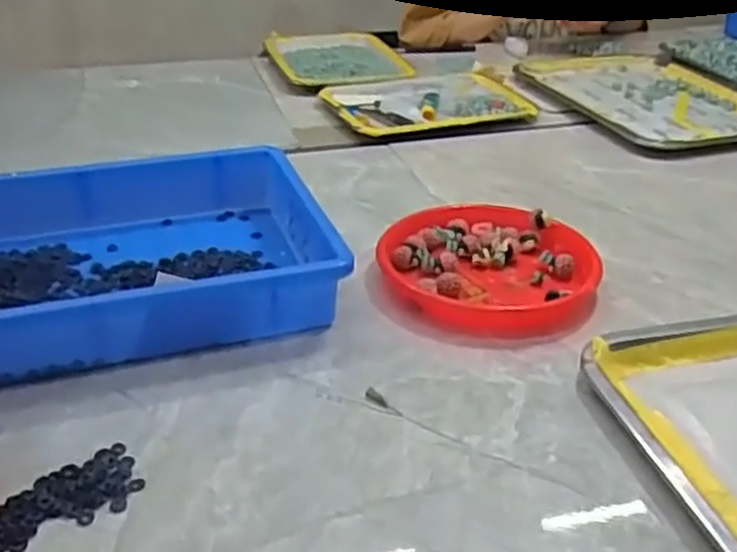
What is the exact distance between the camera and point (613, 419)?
0.502 meters

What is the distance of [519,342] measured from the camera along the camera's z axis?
0.590 meters

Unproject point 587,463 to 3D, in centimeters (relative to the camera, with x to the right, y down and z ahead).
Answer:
(13.2, 11.3, 47.1)

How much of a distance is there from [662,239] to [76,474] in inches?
21.38

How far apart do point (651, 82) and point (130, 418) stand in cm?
91.0

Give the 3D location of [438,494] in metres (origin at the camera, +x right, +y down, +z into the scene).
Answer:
(0.040, 0.125, 0.450)

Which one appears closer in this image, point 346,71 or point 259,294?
point 259,294

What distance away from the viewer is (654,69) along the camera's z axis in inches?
46.71

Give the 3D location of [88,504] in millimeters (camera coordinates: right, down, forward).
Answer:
(-156, 127, 436)

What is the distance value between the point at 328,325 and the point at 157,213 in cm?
24.1

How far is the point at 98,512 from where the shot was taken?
1.422 feet

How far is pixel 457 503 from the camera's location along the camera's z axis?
1.452 ft

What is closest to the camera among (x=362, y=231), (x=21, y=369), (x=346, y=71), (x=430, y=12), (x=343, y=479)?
(x=343, y=479)

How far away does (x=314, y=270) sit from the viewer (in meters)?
0.570

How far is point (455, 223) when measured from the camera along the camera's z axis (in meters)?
0.716

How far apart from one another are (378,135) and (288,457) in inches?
21.53

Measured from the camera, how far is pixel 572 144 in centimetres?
92.7

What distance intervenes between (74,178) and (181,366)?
0.232 m

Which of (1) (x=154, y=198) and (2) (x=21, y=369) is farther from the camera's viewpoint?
(1) (x=154, y=198)

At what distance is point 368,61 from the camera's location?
1.211m

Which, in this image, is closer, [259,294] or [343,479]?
[343,479]

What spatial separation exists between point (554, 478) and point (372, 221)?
35.3 centimetres

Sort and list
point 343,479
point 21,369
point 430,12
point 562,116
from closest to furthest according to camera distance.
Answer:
1. point 343,479
2. point 21,369
3. point 562,116
4. point 430,12
